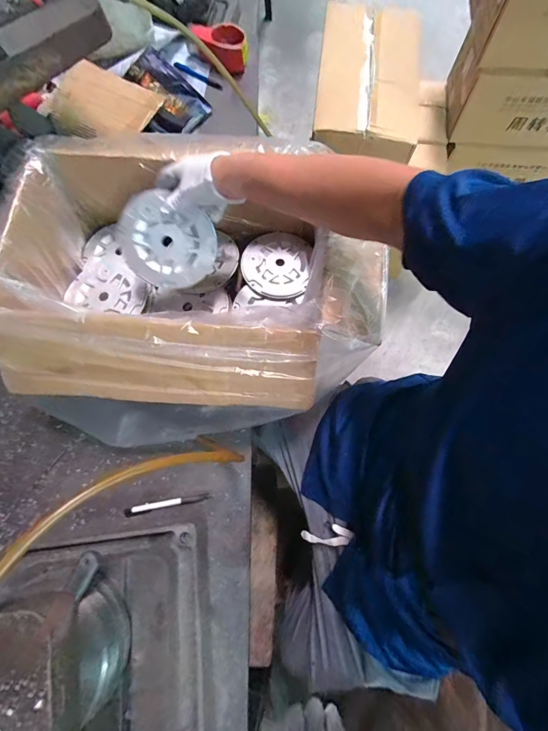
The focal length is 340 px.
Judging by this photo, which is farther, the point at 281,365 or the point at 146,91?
the point at 146,91

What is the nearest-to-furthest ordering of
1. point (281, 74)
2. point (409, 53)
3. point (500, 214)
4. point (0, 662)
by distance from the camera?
point (500, 214) → point (0, 662) → point (409, 53) → point (281, 74)

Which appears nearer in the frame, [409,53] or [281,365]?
[281,365]

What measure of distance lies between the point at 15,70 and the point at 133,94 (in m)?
0.32

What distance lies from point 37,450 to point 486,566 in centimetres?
69.4

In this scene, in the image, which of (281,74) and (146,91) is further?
(281,74)

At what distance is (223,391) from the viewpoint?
49.4cm

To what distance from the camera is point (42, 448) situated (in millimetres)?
660

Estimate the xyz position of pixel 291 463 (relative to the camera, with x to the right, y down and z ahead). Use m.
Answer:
(0.037, 0.171, 0.641)

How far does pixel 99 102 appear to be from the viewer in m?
0.69

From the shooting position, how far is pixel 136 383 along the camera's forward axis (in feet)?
1.64

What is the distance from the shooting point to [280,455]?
2.131 ft

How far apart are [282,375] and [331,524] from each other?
267 millimetres

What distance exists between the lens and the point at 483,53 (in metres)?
0.70

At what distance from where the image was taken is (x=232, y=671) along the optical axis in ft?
1.90

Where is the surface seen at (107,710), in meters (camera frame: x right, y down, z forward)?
(-0.208, 0.442, 0.515)

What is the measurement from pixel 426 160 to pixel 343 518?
106.6 centimetres

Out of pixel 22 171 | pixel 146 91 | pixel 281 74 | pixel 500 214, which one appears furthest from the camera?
pixel 281 74

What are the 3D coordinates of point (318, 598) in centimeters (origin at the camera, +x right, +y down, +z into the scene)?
(7.7, 36.4, 57.6)

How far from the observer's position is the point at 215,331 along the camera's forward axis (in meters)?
0.45

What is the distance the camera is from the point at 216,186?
426mm

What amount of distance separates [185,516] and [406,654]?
37.2 cm

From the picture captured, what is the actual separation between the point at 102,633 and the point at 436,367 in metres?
1.17
